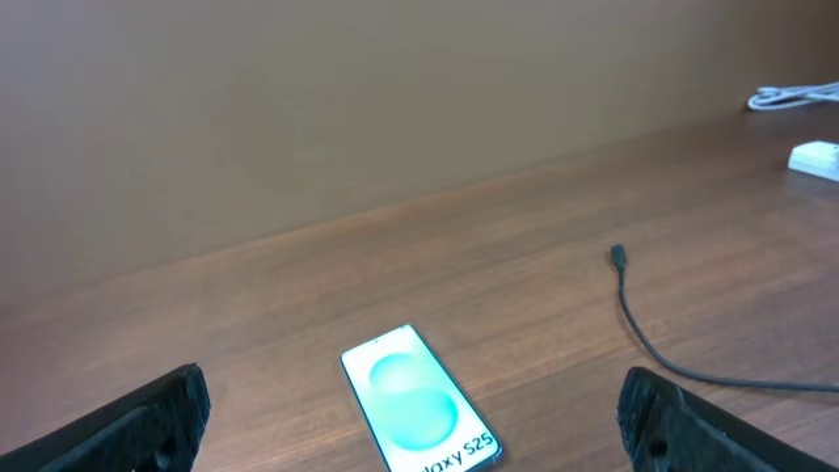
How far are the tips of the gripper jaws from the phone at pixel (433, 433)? 8.2 inches
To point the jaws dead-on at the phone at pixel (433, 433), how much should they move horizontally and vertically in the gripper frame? 0.4 inches right; 6.6 inches down
